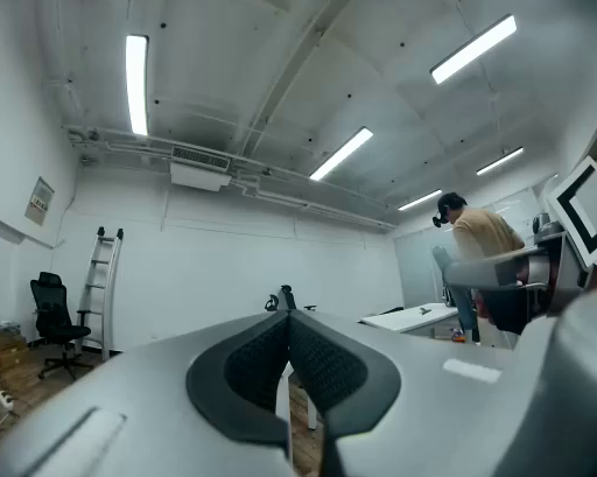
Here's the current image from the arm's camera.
> depth of the point at (359, 240)
Tell me briefly.
Approximately 11.51 m.
> Depth ordering question: the point at (250, 167) in front of the point at (138, 308) relative to the camera?
nope
> If you measured from the camera, would the point at (159, 287) or the point at (205, 215) be closer? Answer in a sentence.
The point at (159, 287) is the nearer one.
